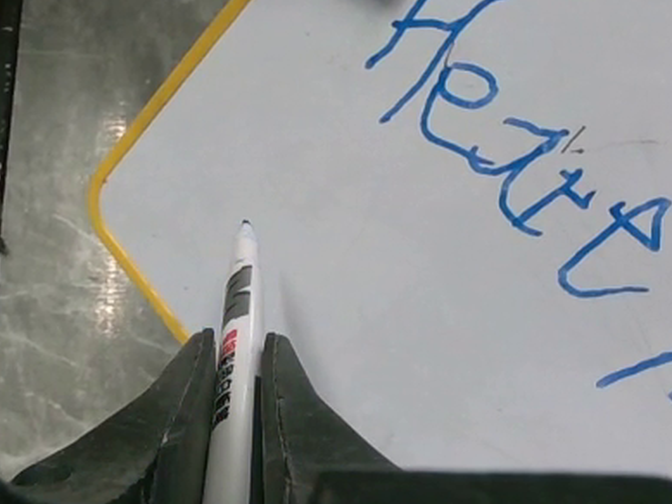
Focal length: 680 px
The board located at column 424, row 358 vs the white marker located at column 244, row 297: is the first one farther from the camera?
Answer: Yep.
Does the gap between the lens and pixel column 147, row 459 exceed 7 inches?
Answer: Nope.
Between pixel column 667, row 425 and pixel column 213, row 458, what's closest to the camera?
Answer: Pixel column 213, row 458.
